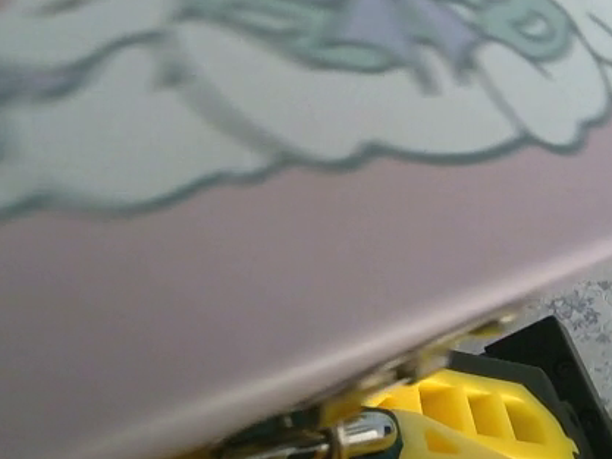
The range from the camera to the padlock at <313, 450> is 73 millimeters.
The surface at <537, 241> has a depth from the camera of 61 millimeters.
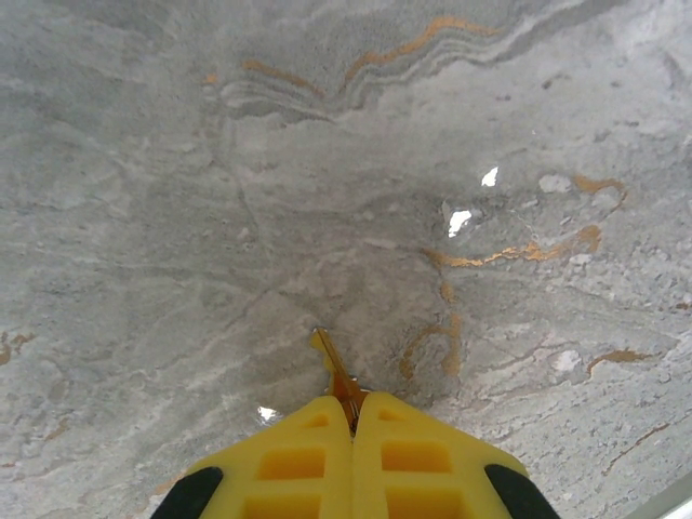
The range from the camera to the small thin brass-coloured key at <336, 374> is 92 millimeters.
The surface at <367, 244> has a depth from the camera of 82 millimeters.
